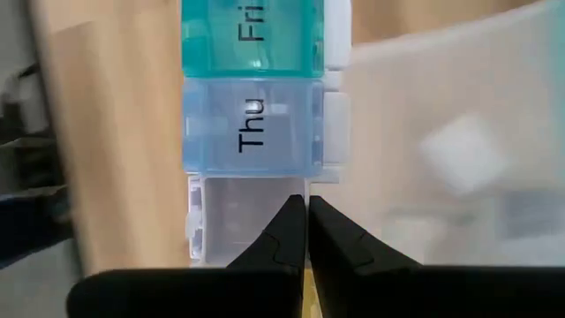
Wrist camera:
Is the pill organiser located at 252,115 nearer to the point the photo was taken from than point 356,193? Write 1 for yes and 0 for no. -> 1
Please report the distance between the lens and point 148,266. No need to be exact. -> 0.25 metres
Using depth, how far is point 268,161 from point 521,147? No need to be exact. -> 0.21 metres
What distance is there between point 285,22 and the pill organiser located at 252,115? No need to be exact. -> 0.03 metres
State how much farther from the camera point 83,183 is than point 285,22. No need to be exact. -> 0.17 metres
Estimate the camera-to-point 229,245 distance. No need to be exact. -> 0.11 metres
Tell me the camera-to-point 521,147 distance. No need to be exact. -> 0.21 metres
